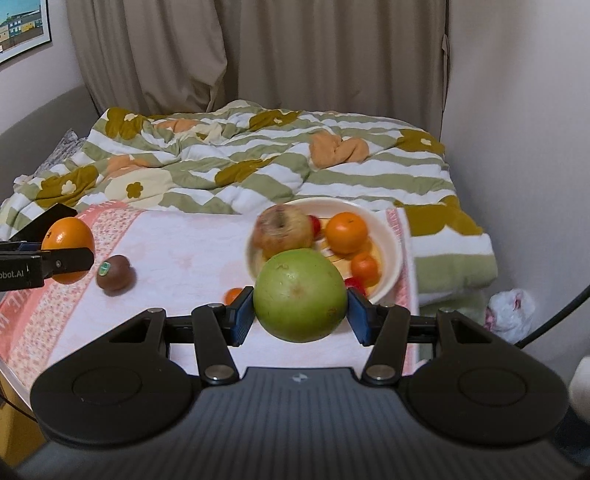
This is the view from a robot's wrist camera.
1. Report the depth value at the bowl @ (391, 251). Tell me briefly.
Looks like 0.344 meters.
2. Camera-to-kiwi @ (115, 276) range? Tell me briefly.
About 0.318 meters from the camera.
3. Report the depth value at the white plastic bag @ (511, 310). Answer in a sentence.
The camera is 0.534 meters from the white plastic bag @ (511, 310).
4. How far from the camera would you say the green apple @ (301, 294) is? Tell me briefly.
Close to 0.116 meters.
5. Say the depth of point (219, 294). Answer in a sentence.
I'd estimate 0.335 meters.
